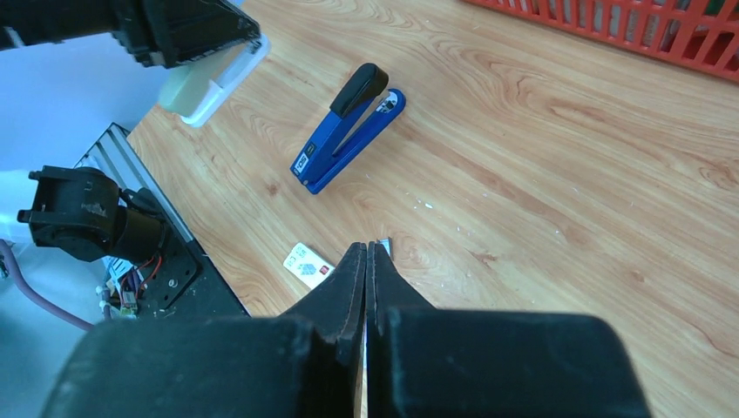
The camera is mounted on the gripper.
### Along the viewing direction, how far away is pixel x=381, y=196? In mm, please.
about 393 mm

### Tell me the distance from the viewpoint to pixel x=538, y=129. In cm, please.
about 35.0 cm

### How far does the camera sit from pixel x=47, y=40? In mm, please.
about 225 mm

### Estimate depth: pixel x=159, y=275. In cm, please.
about 47.2 cm

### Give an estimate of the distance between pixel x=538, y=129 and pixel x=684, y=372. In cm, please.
about 21.7 cm

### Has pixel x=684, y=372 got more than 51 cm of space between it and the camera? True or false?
false

